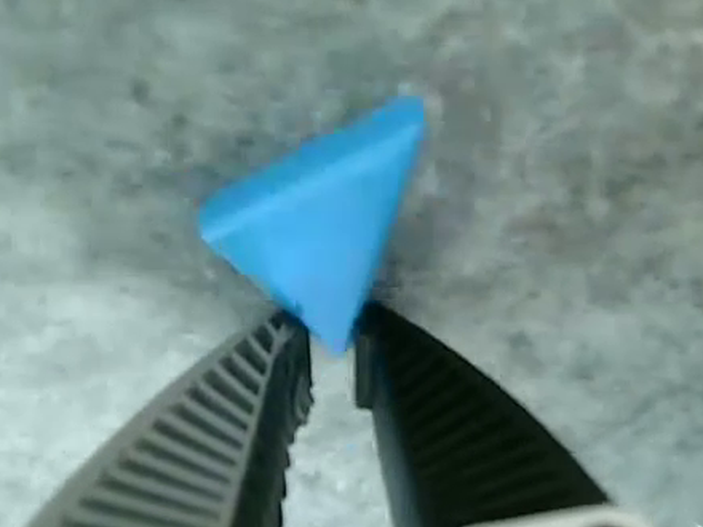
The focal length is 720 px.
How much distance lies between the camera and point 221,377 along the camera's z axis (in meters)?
0.11

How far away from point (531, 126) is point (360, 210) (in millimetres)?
29

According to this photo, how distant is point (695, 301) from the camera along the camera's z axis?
139 millimetres

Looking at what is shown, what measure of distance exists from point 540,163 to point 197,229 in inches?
2.17

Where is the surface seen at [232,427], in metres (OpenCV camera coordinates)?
(-0.016, 0.021, 0.098)

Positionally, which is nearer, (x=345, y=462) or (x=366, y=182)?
(x=366, y=182)

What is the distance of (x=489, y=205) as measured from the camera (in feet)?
0.39

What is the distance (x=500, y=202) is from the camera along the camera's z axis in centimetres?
11.8

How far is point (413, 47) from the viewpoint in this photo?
0.320 ft

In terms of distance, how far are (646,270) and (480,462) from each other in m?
0.06

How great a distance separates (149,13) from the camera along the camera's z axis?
0.09 meters

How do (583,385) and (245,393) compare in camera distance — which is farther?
(583,385)

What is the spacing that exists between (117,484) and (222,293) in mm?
42

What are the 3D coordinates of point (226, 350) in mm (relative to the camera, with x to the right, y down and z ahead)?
(-19, 13, 111)

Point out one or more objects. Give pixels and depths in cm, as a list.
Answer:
- light blue triangle (317,210): 10.4 cm

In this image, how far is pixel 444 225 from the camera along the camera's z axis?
120 mm

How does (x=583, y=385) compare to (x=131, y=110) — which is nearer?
(x=131, y=110)

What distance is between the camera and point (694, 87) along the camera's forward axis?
0.11 m
